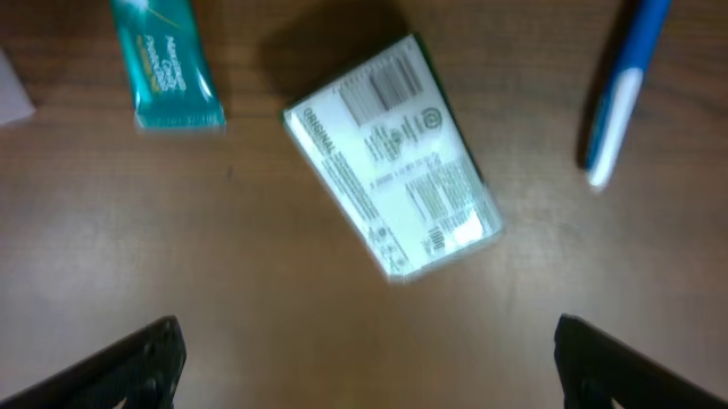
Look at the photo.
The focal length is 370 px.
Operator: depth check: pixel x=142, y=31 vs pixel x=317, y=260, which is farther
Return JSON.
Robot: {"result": "pixel x=317, y=260"}
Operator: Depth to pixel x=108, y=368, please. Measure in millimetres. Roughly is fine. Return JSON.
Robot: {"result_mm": 69}
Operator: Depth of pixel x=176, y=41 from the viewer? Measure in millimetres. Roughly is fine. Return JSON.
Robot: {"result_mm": 132}
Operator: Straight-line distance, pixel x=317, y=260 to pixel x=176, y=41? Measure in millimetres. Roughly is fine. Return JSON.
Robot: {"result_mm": 116}
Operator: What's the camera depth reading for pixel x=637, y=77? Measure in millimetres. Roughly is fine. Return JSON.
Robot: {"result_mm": 136}
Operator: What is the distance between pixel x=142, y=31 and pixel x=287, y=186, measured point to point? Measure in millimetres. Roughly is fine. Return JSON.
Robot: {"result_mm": 81}
